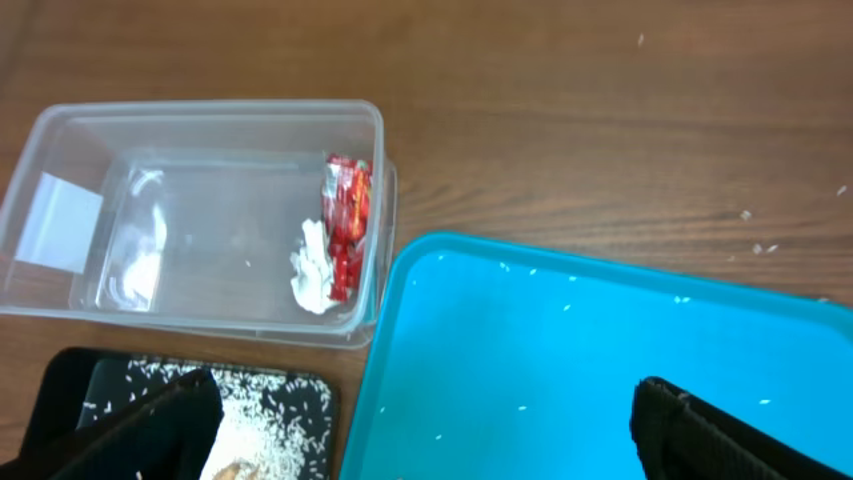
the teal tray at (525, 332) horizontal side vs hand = Right
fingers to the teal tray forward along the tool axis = 24.0 centimetres
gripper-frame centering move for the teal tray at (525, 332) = Right 8.7 centimetres and down 17.0 centimetres
